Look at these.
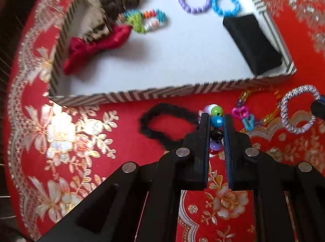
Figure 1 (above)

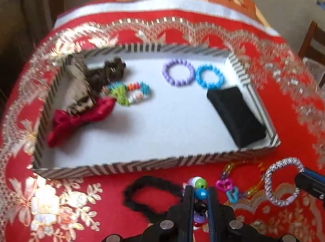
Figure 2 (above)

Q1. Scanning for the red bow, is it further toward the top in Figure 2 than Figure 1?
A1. no

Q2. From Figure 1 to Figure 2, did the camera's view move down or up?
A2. up

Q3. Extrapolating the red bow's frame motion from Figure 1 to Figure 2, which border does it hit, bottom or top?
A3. bottom

